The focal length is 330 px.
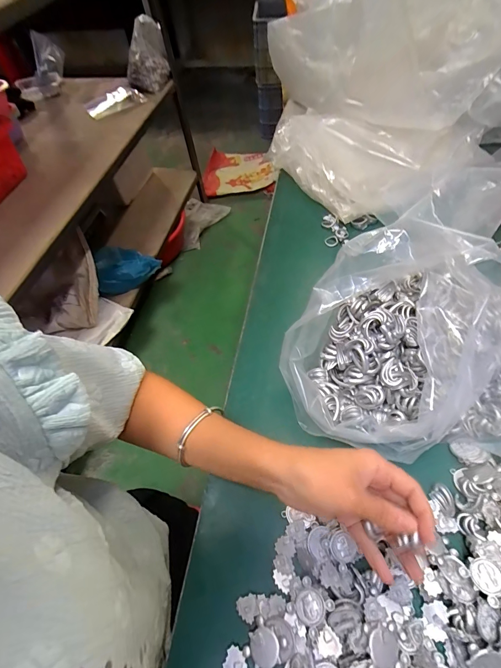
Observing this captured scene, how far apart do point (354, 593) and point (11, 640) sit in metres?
0.267

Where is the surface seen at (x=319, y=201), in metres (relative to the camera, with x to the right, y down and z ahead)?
(0.122, -0.232, 0.576)

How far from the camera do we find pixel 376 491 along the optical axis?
0.268 m

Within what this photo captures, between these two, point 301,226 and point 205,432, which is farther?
point 301,226

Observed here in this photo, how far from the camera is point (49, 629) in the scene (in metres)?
0.153

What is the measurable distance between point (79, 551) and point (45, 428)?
0.076 metres

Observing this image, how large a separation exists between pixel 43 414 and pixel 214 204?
5.245 feet

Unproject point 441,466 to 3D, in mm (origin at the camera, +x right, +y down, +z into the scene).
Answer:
(204, 142, 352)

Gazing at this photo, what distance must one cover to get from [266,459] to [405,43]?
0.723 meters

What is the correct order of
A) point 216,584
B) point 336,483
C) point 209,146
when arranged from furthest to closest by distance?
point 209,146 → point 216,584 → point 336,483

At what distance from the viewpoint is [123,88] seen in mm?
1213

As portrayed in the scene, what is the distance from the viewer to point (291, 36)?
0.672 meters

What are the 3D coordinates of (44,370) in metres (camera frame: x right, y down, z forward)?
(-0.132, 0.023, 0.210)

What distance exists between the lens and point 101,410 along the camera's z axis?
0.290 metres

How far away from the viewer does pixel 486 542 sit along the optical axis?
0.294 metres

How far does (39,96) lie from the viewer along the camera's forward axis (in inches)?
48.43

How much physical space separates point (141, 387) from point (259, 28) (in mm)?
1612

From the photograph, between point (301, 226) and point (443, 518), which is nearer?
point (443, 518)

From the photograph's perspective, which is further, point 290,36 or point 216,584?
point 290,36

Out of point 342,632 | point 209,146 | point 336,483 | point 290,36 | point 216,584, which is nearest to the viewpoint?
point 336,483

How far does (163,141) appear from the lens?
184.6 centimetres

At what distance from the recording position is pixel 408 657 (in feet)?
0.878

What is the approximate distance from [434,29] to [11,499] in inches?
35.16
